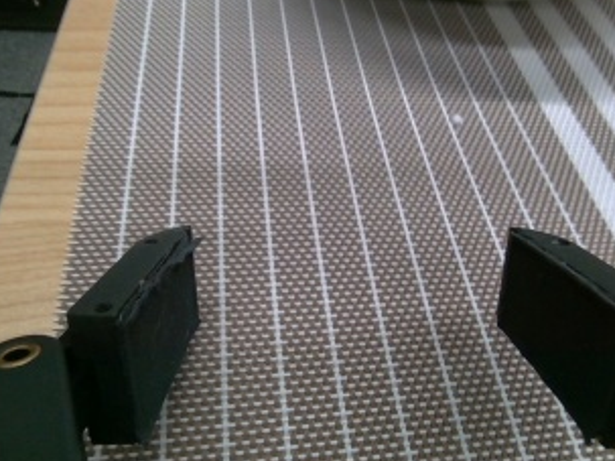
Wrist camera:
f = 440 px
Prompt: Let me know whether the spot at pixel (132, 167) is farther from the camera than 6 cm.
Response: yes

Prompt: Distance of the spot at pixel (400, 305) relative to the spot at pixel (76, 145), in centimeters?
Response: around 10.9 cm

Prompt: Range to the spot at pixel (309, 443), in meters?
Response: around 0.098 m

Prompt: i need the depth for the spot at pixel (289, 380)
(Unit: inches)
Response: around 4.1 in

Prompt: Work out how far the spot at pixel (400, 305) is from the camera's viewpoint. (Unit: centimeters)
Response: around 11.7 cm

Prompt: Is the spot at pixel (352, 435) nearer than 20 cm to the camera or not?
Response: yes

